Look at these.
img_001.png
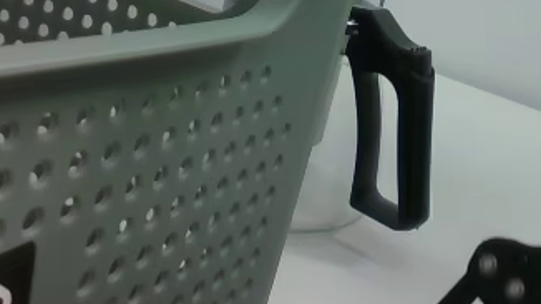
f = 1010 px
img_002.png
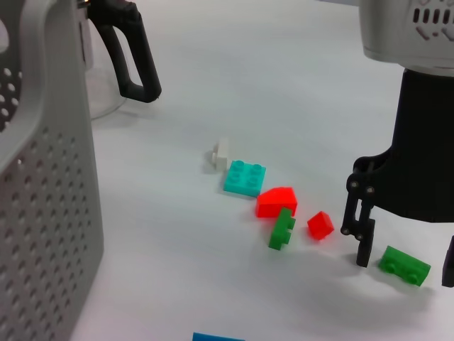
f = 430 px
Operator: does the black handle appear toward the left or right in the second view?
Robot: Left
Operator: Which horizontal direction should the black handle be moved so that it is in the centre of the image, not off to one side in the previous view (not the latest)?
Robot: Left
